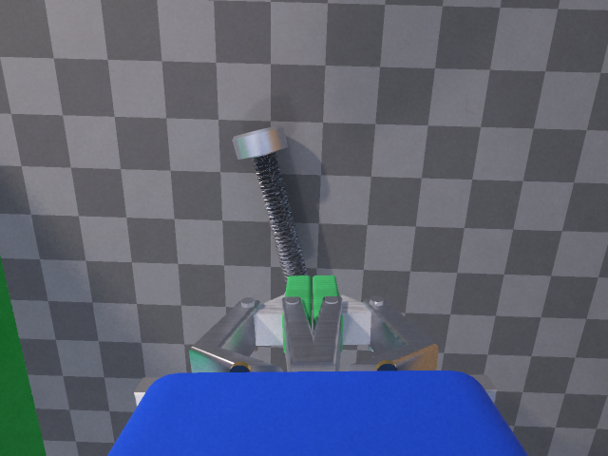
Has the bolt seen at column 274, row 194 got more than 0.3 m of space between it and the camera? No.
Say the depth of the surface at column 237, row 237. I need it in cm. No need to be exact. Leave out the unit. 24
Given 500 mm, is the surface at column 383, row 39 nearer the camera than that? Yes.
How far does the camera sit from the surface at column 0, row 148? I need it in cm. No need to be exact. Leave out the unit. 22
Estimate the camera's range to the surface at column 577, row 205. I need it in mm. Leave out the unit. 227
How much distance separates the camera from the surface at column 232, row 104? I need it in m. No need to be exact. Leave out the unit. 0.21
